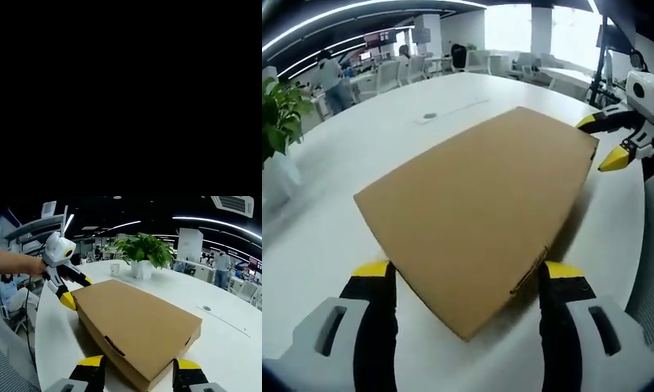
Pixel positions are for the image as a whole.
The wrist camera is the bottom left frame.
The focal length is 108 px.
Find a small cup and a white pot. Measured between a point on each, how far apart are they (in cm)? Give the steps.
Small cup: at (114, 268), depth ~ 70.8 cm
White pot: at (141, 268), depth ~ 64.3 cm
Gap in the image plane ~ 18.6 cm
Depth gap = 70.8 - 64.3 = 6.5 cm
Total distance = sqrt(gap in the image plane**2 + depth gap**2) = sqrt(18.6**2 + 6.5**2) = 19.7 cm
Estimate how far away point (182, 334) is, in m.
0.133
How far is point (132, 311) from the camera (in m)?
0.176
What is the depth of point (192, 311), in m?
0.375
